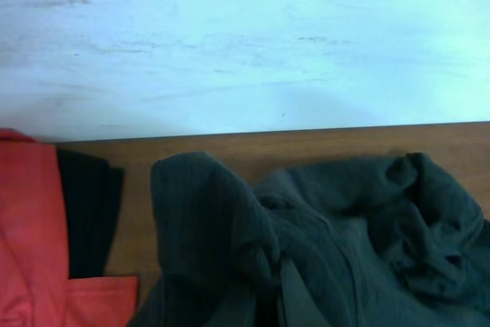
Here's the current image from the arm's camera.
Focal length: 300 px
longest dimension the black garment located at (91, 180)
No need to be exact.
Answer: 12 centimetres.
